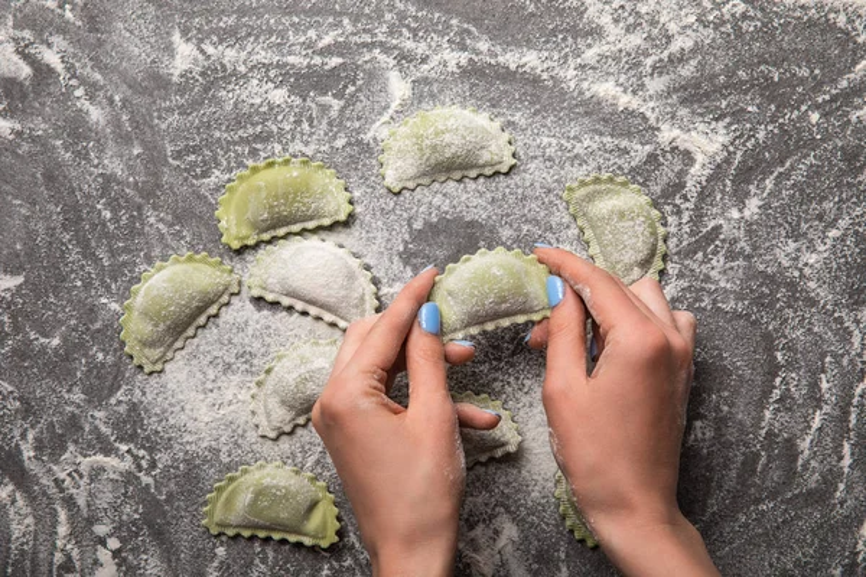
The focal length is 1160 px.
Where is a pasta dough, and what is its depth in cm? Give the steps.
Position in the image: (273, 505)
Endpoints: (208, 498), (337, 514)
Apparent span = √((337 - 208)² + (514 - 498)²) = 130 px
True span ≈ 6.9 cm
Depth = focal length · true span / apparent span = 1160 · 6.9 / 130 = 61.6 cm
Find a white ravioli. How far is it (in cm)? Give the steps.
Position in the image: (315, 280)
Endpoints: (256, 263), (377, 300)
Apparent span = √((377 - 256)² + (300 - 263)²) = 127 px
True span ≈ 6.9 cm
Depth = focal length · true span / apparent span = 1160 · 6.9 / 127 = 63.0 cm
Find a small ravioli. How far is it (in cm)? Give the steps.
Position in the image: (280, 201)
Endpoints: (217, 217), (345, 185)
Apparent span = √((345 - 217)² + (217 - 185)²) = 132 px
True span ≈ 7.2 cm
Depth = focal length · true span / apparent span = 1160 · 7.2 / 132 = 63.3 cm
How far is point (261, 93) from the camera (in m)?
0.643
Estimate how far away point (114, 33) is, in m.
0.649
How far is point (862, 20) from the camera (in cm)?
62.9
